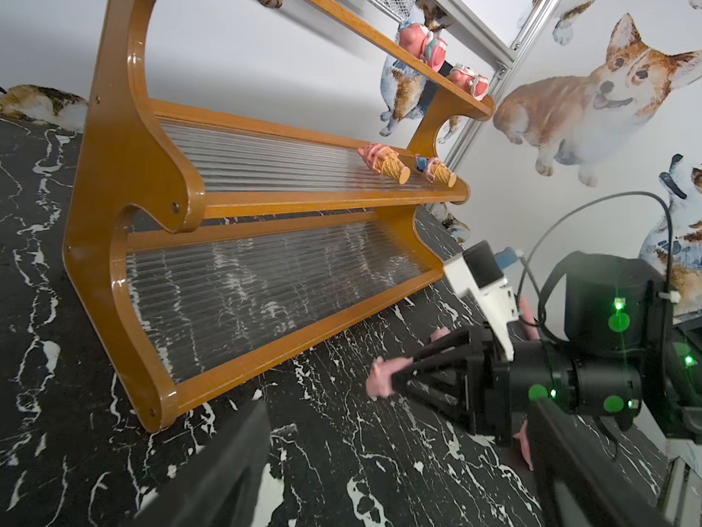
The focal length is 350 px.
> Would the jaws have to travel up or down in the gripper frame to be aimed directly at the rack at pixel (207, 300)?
down
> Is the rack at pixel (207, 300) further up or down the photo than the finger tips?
up
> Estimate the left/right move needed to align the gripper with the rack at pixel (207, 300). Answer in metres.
left by 0.197 metres
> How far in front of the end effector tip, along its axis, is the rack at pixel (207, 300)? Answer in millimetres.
223 millimetres
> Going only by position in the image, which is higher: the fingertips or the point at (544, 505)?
the fingertips
